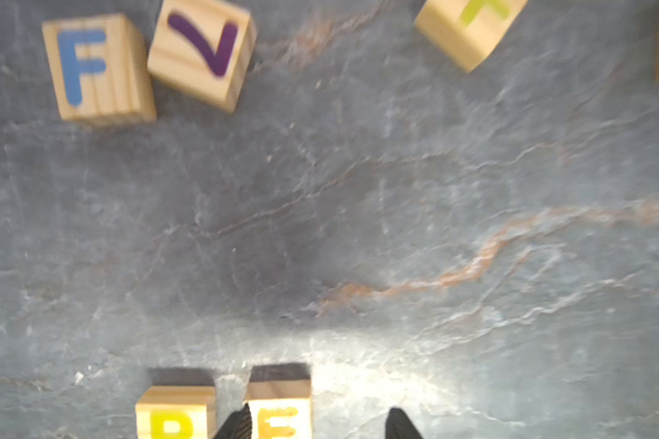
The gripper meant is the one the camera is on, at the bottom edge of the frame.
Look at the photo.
Q1. Tell me how much farther the gripper must advance to line up with the plus-sign block near x=464, y=19. Report lengths in centimeters.
A1. 7.1 centimetres

Q2. which direction should the robot hand go, and how much, to face the plus-sign block near x=464, y=19 straight on
Report lengths in centimeters.
A2. right: 5.6 centimetres, up: 11.0 centimetres

